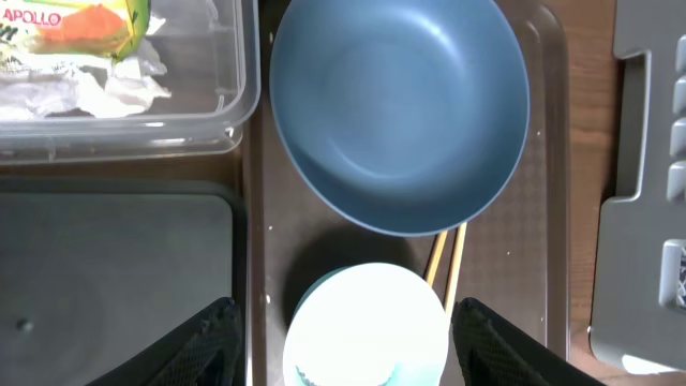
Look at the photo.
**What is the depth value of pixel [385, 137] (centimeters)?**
29.0 centimeters.

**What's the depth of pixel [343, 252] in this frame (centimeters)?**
28.0 centimeters, roughly.

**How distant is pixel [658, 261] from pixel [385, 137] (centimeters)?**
~27.6 centimeters

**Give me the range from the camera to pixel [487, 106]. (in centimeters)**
The camera is 29.0 centimeters from pixel [487, 106].

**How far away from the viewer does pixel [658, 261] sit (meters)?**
Around 0.315 meters.

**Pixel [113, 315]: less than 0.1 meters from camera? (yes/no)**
No

